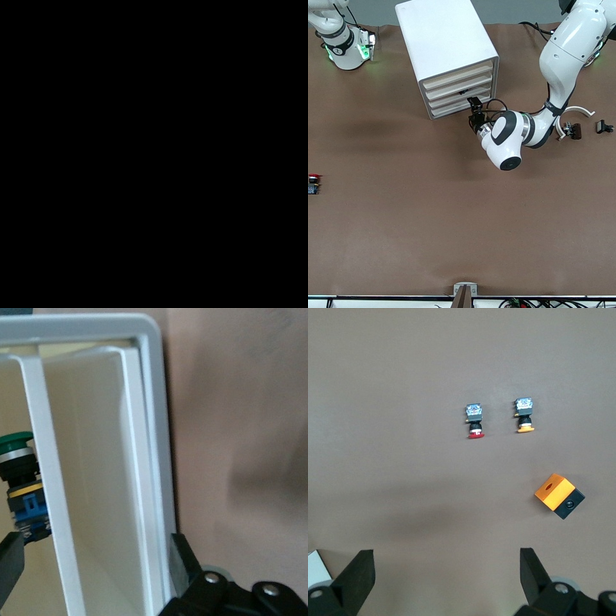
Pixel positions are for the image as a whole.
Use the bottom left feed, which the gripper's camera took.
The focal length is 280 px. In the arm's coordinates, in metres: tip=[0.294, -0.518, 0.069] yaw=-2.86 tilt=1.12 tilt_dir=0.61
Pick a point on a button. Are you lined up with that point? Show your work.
Button: at (18, 482)
Where the gripper would land, going straight down: (197, 513)
Offset right in the picture ≈ -0.064 m
Offset up in the picture ≈ 0.023 m
Picture right, in the arm's axes = (cos(yaw), sin(yaw)) = (cos(-2.86), sin(-2.86)) = (-0.961, -0.278)
Picture up, in the arm's axes = (-sin(yaw), cos(yaw)) = (0.278, -0.961)
Move = offset right * picture right + offset up * picture up = -0.064 * (-0.961, -0.278) + 0.023 * (0.278, -0.961) = (0.068, -0.004) m
New position = tip + move = (0.294, -0.518) + (0.068, -0.004) = (0.362, -0.522) m
Length of the move = sqrt(0.068^2 + (-0.004)^2) = 0.068 m
Lined up (within 0.02 m)? 0.068 >= 0.02, so no
